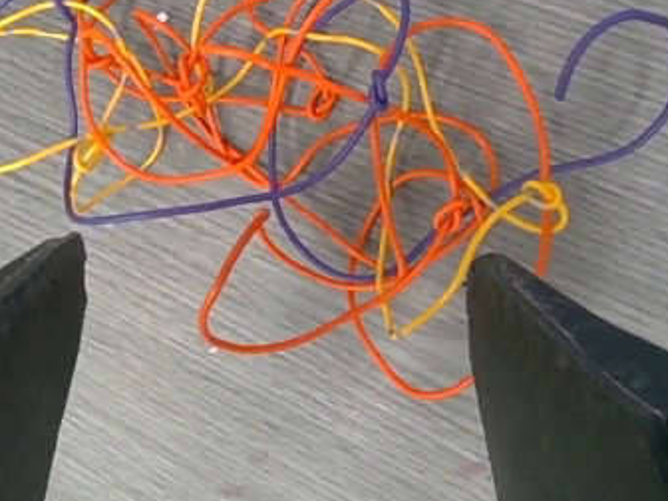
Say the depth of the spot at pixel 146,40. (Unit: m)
0.245
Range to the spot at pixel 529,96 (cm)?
21.5
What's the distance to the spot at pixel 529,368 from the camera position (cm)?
11.4
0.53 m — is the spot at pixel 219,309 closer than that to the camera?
yep
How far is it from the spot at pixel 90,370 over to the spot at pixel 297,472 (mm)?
72
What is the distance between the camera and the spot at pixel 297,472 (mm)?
254
